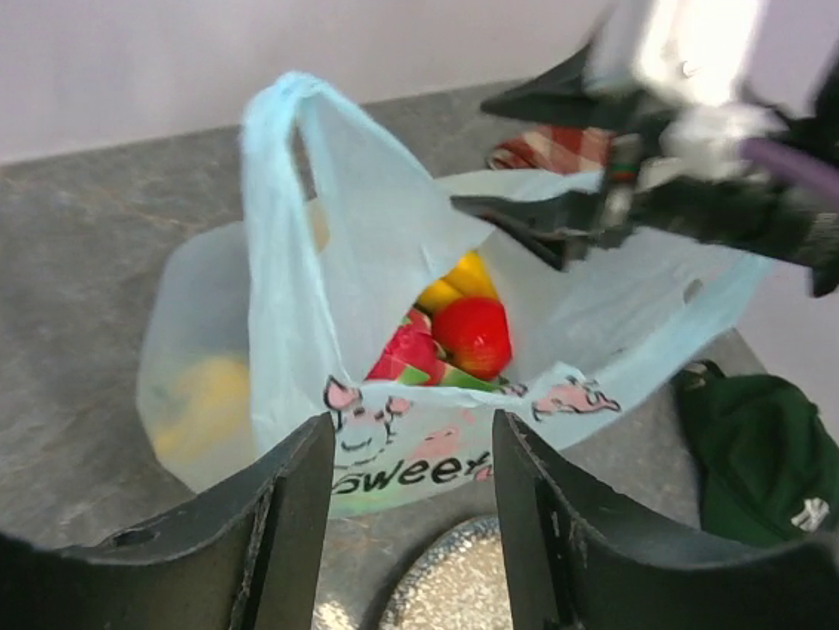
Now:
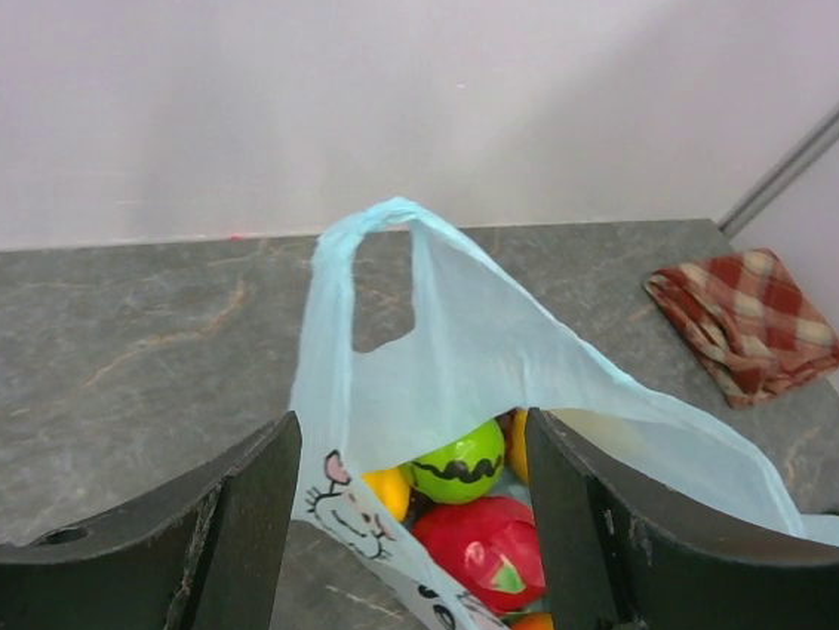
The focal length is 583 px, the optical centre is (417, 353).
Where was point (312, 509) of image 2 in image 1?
hidden
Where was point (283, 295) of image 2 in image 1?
[44, 246]
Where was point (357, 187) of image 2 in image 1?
[115, 80]
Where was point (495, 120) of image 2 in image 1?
out of view
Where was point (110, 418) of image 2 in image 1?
out of view
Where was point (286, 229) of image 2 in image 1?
[26, 149]
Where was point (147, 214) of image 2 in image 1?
out of view
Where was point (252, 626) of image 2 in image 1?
on the gripper
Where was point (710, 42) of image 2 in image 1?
out of view
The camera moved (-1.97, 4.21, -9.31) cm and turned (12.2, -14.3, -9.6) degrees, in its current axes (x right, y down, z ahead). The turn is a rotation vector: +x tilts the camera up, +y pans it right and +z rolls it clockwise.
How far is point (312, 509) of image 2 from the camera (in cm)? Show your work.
Same point in image 1: hidden, so can't triangulate
Depth by eye ≈ 35.9 cm
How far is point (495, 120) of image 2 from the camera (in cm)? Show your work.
Same point in image 1: out of view, so can't triangulate
Depth by eye ≈ 61.2 cm
